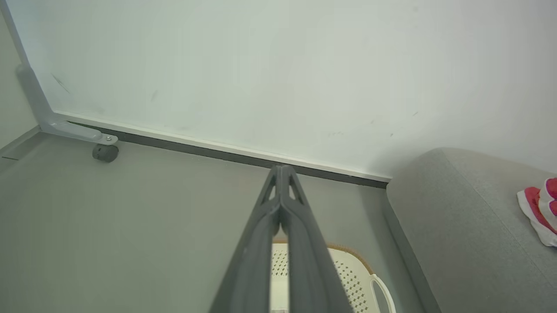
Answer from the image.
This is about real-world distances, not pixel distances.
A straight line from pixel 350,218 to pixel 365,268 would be 28.8 cm long.
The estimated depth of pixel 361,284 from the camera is 48.3 cm.
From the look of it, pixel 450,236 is 49.1 cm from the camera.
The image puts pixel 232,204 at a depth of 67.6 cm.
